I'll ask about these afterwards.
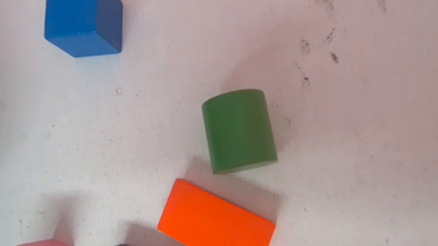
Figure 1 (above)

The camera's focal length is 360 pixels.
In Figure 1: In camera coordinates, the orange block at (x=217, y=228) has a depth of 16.6 centimeters.
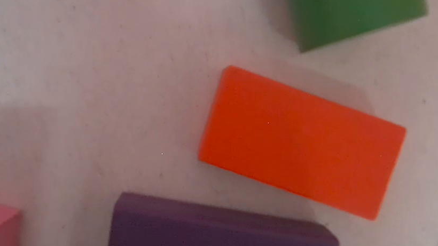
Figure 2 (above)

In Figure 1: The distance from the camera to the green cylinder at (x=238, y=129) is 15.6 centimeters.
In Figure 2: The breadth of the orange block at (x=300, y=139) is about 2.5 centimeters.
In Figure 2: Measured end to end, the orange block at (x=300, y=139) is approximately 5.2 centimeters.
